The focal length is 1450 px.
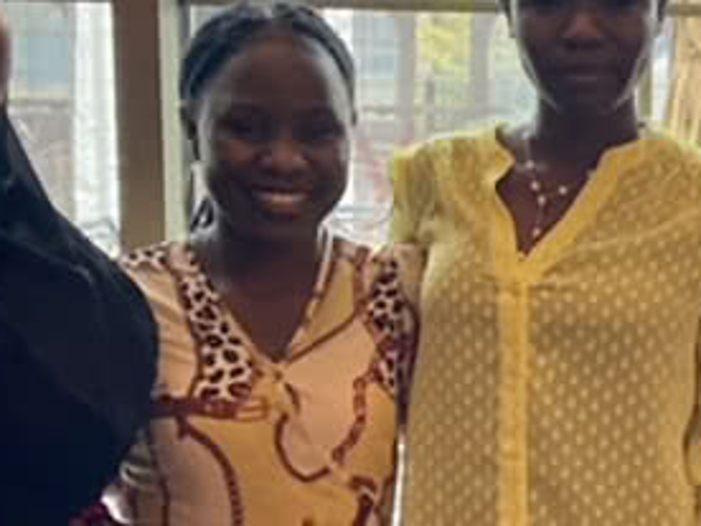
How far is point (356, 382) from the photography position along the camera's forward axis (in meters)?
1.44

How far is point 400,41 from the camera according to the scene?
2.08 meters

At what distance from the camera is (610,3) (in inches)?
55.4

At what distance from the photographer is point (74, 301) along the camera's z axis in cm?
132

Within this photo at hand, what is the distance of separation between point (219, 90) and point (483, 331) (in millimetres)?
349

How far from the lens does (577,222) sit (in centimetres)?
142

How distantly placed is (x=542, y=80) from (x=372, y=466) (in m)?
0.42

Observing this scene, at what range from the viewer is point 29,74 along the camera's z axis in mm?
2122

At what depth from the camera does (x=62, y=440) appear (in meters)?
1.29

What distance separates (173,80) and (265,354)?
0.65 metres

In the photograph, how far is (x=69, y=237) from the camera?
1371 millimetres

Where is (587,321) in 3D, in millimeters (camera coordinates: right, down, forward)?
(226, 55, 1376)

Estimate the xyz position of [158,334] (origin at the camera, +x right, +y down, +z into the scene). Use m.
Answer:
(-0.18, 0.07, 1.43)

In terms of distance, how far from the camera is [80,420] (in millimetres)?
1297

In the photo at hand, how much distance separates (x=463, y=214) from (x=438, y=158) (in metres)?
0.10

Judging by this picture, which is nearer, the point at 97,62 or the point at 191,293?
the point at 191,293

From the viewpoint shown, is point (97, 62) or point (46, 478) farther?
point (97, 62)

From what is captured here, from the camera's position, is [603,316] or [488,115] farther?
[488,115]

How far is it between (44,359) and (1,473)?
10 cm

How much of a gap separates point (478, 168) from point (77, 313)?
0.43 m

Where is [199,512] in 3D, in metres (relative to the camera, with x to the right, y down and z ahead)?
(-0.14, 0.24, 1.41)
